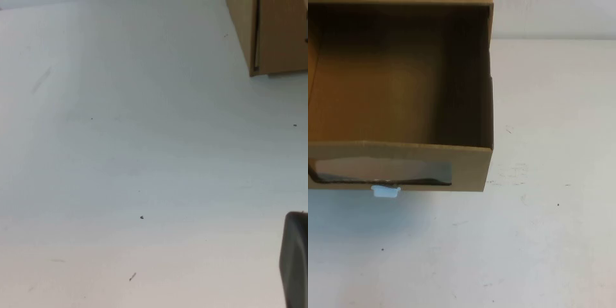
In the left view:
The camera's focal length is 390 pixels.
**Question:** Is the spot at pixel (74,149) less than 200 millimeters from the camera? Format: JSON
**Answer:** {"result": false}

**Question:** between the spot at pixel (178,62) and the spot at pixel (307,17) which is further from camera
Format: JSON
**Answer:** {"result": "spot at pixel (178,62)"}

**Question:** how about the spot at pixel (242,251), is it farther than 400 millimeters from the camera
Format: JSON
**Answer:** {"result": false}

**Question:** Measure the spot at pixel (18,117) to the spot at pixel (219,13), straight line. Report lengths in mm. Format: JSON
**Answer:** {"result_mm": 323}

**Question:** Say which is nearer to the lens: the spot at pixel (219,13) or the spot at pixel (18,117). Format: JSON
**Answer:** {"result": "spot at pixel (18,117)"}

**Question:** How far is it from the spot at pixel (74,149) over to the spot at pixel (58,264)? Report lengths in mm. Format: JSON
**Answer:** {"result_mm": 126}

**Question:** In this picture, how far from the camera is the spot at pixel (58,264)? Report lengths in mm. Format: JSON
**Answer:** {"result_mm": 281}

